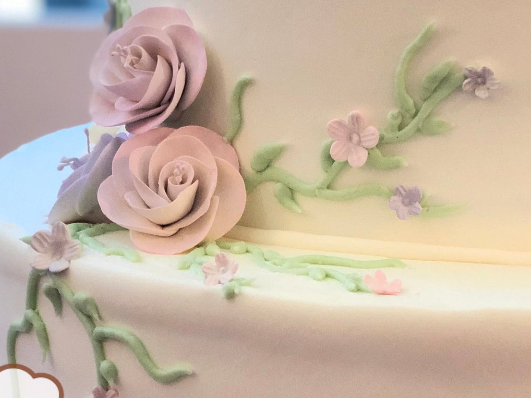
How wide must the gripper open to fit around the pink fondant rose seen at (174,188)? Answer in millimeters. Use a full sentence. The breadth of the pink fondant rose seen at (174,188) is about 45 mm.
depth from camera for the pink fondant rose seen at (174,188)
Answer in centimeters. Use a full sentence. Seen from the camera, the pink fondant rose seen at (174,188) lies at a depth of 60.8 cm.
